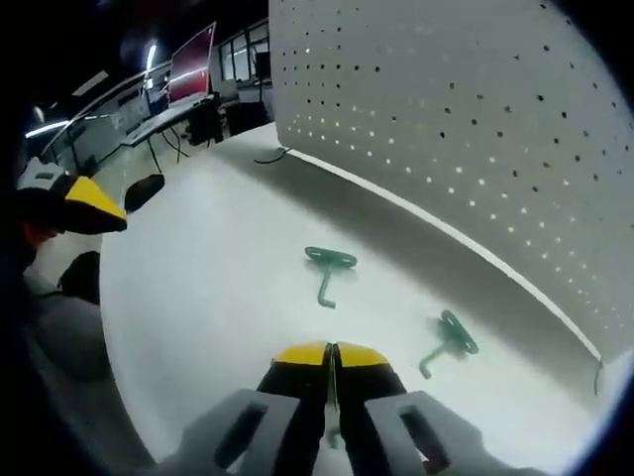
Q1. distance the plate at (330, 265) and point (273, 98)
(in millimeters) Tell me briefly.
A1. The actual distance between the plate at (330, 265) and point (273, 98) is close to 291 millimeters.

Q2. What's the camera's distance to the plate at (330, 265) in millimeters? Tell me briefly.
A2. The range from the camera to the plate at (330, 265) is 180 millimeters.

Q3. how far away is point (305, 123) from point (354, 219)
(in millimeters) Tell me briefly.
A3. Point (354, 219) and point (305, 123) sit about 168 millimeters from each other.

Q4. distance from camera to point (463, 367) in millimeters? Tell me briefly.
A4. In this image, the depth of point (463, 367) is roughly 116 millimeters.

Q5. Which is nearer to the camera, would you say: point (354, 219) or point (297, 128)? Tell me briefly.
A5. In the comparison between point (354, 219) and point (297, 128), the closer to the camera is point (354, 219).

Q6. i need the depth for point (273, 98)
(in millimeters) Tell me briefly.
A6. Point (273, 98) has a depth from the camera of 279 millimeters.

Q7. Camera-to-point (442, 114) range in millimeters? Tell me briefly.
A7. The camera is separated from point (442, 114) by 143 millimeters.

